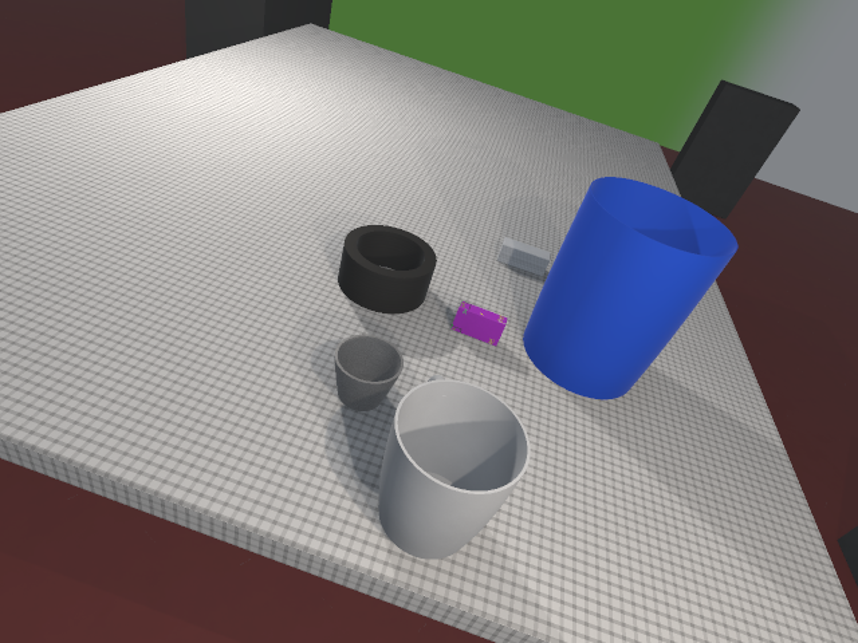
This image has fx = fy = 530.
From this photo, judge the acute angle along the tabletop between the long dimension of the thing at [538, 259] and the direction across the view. 13 degrees
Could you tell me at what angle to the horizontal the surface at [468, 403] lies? 89 degrees
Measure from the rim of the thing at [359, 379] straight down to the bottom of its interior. 39 millimeters
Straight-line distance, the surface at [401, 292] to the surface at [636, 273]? 228 millimeters
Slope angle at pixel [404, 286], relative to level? 90 degrees
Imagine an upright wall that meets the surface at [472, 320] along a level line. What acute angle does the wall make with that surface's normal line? 89 degrees
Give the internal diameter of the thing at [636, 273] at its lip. 138 millimeters
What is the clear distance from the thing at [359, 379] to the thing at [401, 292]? 90 millimeters
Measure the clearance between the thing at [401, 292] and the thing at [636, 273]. 116 millimeters
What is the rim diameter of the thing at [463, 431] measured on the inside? 86 millimeters
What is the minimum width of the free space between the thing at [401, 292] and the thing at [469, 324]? 42 millimeters
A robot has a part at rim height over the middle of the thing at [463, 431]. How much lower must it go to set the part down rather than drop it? 95 millimeters
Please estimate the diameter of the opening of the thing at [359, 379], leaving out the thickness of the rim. 54 millimeters
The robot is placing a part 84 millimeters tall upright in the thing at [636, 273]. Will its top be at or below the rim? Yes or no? yes
